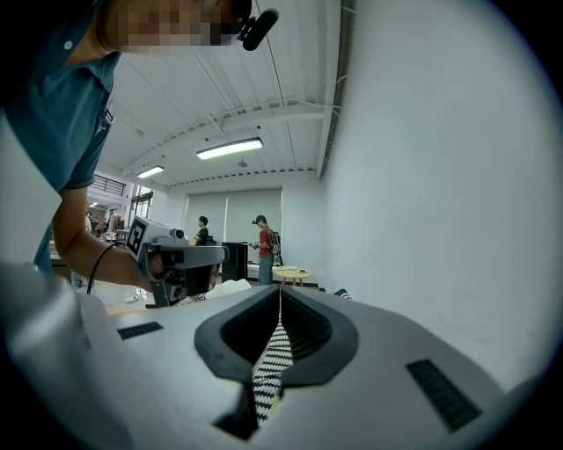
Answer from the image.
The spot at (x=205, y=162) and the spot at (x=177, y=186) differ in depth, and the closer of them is the spot at (x=205, y=162).
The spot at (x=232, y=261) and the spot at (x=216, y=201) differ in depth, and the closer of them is the spot at (x=232, y=261).
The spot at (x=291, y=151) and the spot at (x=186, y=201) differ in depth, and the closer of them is the spot at (x=291, y=151).
